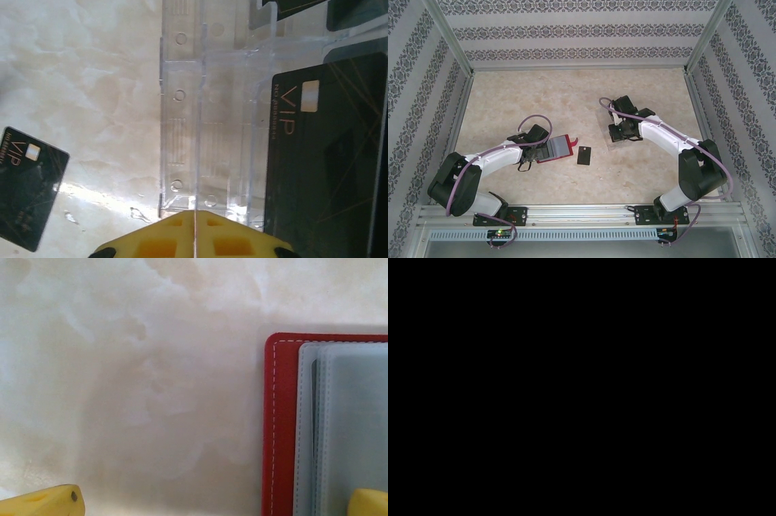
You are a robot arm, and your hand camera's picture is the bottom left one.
Figure out the distance from the fingertips to the card holder at pixel (279, 441). Answer: 3.2 cm
